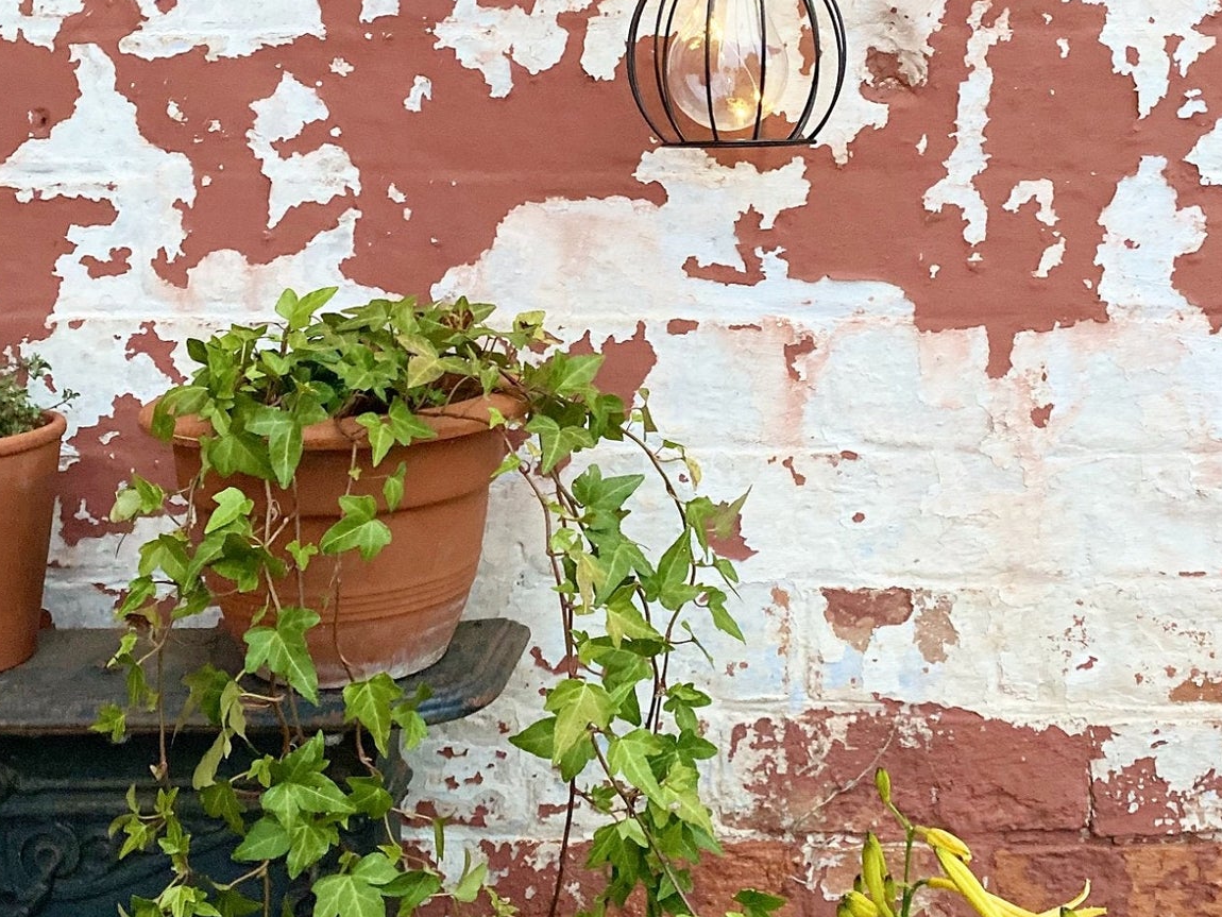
- What's the actual width across the terracotta pot at <408, 566>?
A. 7.6 inches
B. 13.1 inches
C. 4.5 inches
D. 2.6 inches
- A
- Which is nearest the camera out of the pot rim at <354, 436> and the red brick at <920, 771>?
A. the pot rim
B. the red brick
- A
- Please tell me the depth of the green foliage at <346, 784> as seen from the camera.
A. 22.0 inches
B. 43.8 inches
- B
